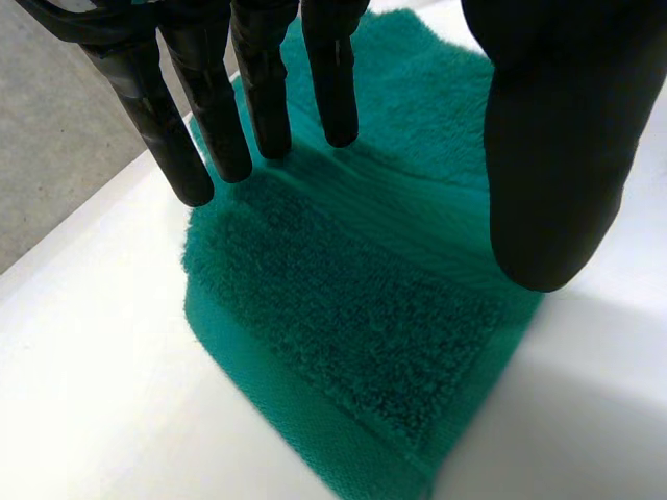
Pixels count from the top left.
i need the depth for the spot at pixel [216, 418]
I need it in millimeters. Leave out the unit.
252
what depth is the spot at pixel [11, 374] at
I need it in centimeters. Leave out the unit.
36.6
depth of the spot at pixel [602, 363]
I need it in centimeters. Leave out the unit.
19.1
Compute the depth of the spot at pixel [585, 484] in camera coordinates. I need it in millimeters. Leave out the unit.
168
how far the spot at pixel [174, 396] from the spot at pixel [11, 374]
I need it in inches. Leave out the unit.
8.1
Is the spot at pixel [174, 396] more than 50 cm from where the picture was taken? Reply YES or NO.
NO
